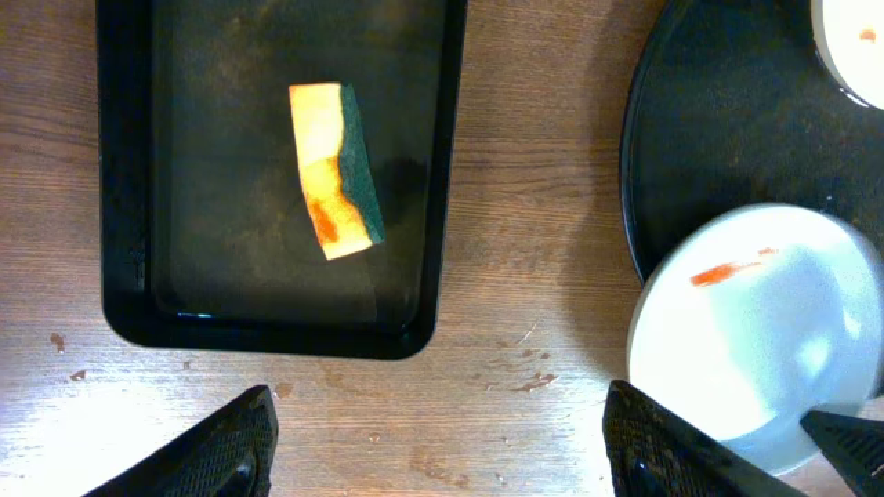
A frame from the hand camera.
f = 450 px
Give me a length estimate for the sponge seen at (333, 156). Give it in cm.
8.9 cm
